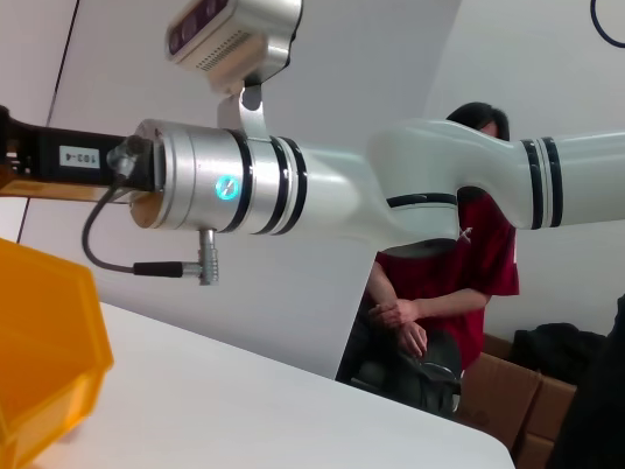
Relative to the camera, the red shirt located at (493, 258) is deeper than the trash can located at (18, 354) by 1.6 metres.
The spot at pixel (322, 4) appears at a camera distance of 0.8 metres.
The real-world distance between the red shirt located at (493, 258) and the trash can located at (18, 354) is approximately 1.8 metres.
The z-distance from the camera to the spot at pixel (371, 322) is 2.0 metres.
The distance between the lens and the spot at pixel (549, 7) is 2.7 metres.
